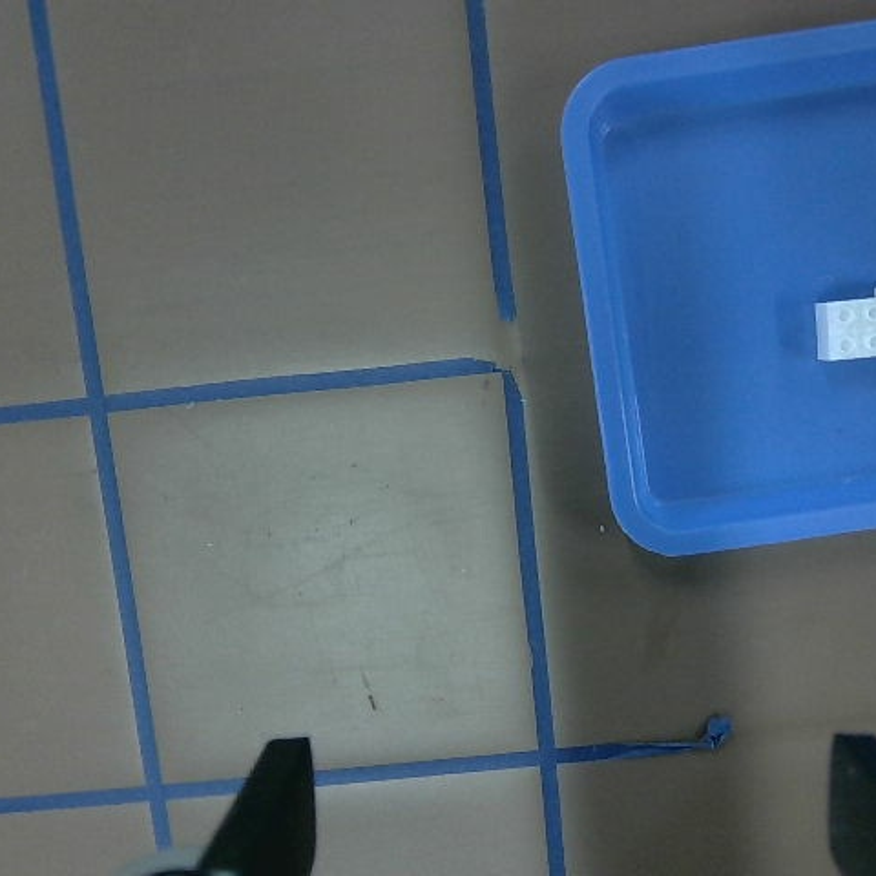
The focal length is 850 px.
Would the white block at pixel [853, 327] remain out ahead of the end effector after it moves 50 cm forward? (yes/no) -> No.
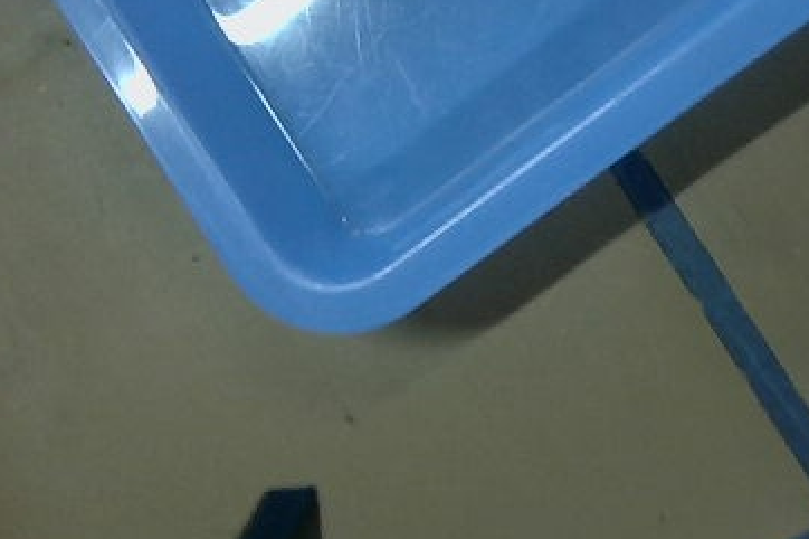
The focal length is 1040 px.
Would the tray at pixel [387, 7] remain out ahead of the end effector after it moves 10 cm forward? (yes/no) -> Yes.
